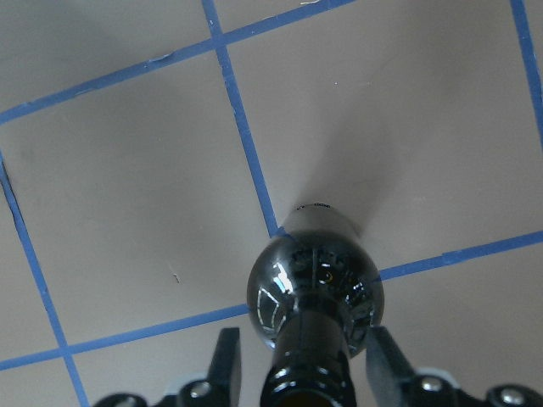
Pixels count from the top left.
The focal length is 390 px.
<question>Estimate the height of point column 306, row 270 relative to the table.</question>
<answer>Approx. 16.2 cm</answer>
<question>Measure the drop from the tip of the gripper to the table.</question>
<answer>Approx. 19.8 cm</answer>
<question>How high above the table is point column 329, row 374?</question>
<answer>Approx. 23.5 cm</answer>
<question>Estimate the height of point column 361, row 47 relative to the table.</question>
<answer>Approx. 0.0 cm</answer>
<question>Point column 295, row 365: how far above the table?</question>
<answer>Approx. 23.3 cm</answer>
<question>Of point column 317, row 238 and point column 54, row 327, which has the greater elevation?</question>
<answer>Point column 317, row 238</answer>
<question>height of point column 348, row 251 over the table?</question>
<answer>Approx. 14.4 cm</answer>
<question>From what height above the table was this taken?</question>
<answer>Approx. 34.9 cm</answer>
